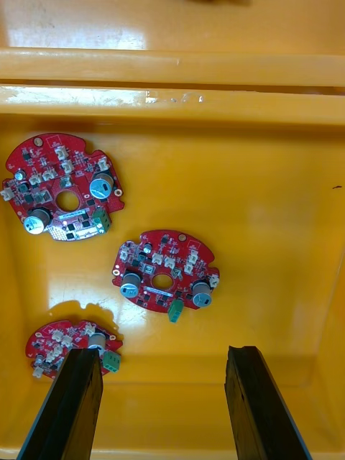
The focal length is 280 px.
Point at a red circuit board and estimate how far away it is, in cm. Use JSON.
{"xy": [46, 346], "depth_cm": 27.2}
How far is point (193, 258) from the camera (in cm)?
24.0
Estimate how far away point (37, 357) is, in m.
0.278
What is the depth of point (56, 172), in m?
0.217
